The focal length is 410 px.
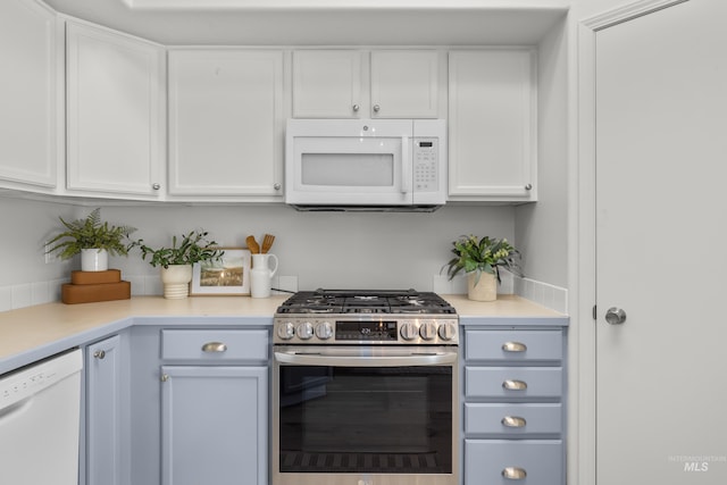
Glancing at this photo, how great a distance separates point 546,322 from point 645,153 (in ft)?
2.50

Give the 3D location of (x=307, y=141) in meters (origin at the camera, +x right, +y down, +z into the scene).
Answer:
(-0.28, -0.50, 2.03)

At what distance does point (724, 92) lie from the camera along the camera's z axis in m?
1.40

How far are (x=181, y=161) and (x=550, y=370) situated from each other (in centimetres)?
201

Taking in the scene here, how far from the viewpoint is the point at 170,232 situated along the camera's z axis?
240cm

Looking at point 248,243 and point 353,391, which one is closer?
point 353,391

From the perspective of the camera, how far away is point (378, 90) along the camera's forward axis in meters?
2.09

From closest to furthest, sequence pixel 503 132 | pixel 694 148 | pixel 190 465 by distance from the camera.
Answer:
pixel 694 148
pixel 190 465
pixel 503 132

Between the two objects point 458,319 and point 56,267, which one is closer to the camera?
point 458,319

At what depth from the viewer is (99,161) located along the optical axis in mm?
1903

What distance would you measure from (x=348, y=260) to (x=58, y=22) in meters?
1.74

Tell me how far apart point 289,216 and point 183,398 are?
1101 mm

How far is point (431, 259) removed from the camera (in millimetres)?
2414

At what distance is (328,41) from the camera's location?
207 cm

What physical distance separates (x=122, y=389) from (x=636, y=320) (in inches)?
82.3

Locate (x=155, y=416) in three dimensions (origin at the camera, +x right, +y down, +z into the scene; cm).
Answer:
(-89, 74, 175)

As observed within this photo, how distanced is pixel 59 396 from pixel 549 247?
2011 millimetres

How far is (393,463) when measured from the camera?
5.69 feet

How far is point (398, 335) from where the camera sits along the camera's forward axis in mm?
1733

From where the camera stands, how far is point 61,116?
1789 mm

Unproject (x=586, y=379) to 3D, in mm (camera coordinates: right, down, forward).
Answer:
(933, 575, 1723)

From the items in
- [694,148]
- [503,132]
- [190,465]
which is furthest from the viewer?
[503,132]

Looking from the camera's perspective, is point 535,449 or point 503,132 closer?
point 535,449
